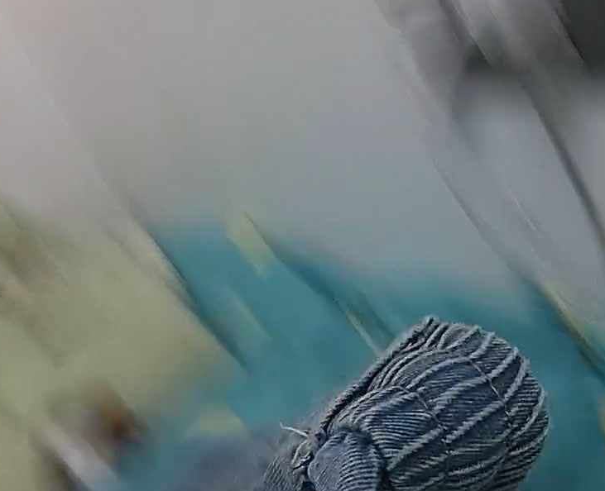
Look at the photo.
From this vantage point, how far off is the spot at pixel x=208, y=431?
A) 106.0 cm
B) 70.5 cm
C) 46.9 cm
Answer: C) 46.9 cm
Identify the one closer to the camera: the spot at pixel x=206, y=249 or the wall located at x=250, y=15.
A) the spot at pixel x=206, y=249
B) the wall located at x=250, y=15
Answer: B) the wall located at x=250, y=15
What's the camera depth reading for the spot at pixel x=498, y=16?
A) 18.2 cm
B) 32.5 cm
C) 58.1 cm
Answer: B) 32.5 cm
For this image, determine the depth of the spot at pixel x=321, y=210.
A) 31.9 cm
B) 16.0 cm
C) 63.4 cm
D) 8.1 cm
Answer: C) 63.4 cm
